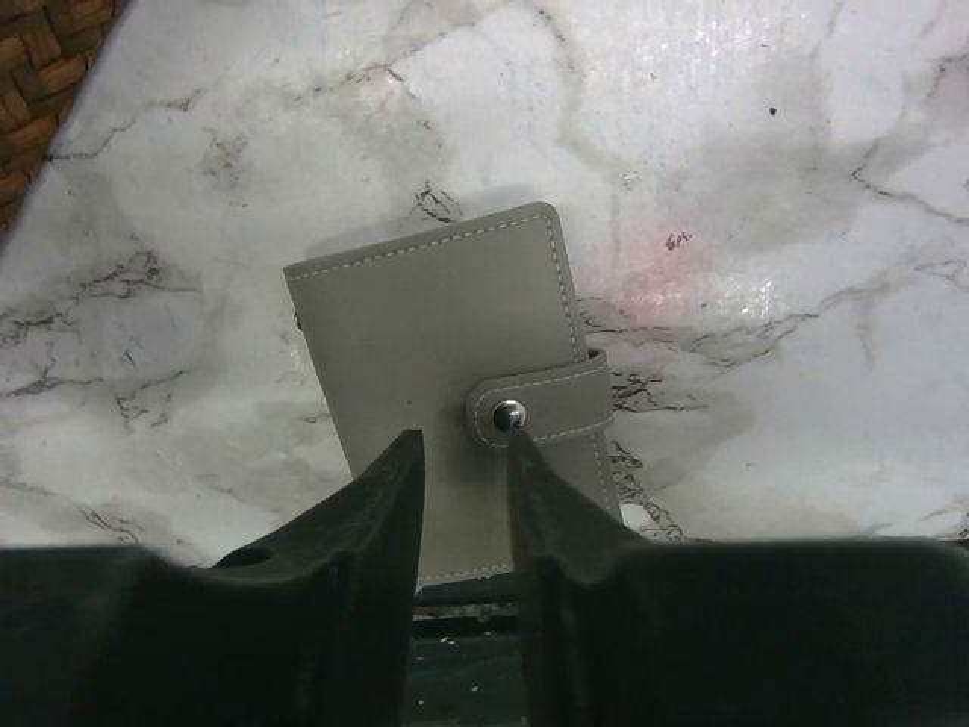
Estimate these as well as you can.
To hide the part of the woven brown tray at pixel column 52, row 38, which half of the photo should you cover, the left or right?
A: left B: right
A: left
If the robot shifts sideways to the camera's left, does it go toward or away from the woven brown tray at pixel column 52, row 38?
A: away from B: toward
B: toward
